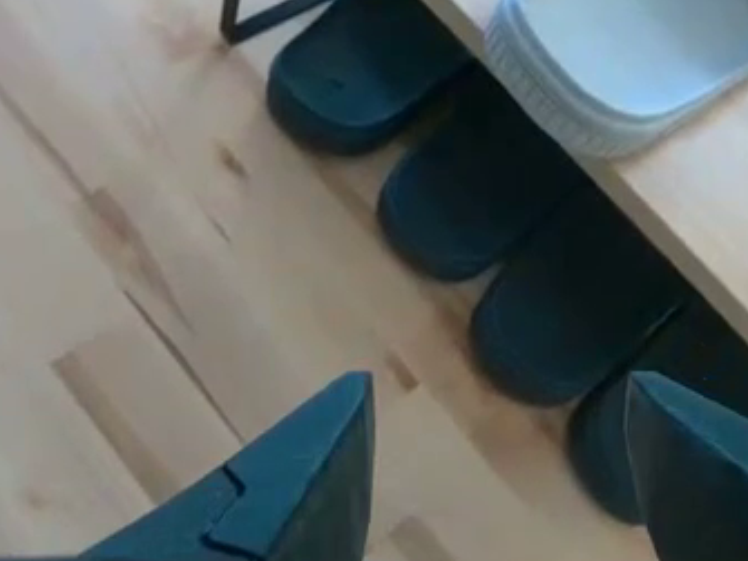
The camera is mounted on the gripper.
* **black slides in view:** yes
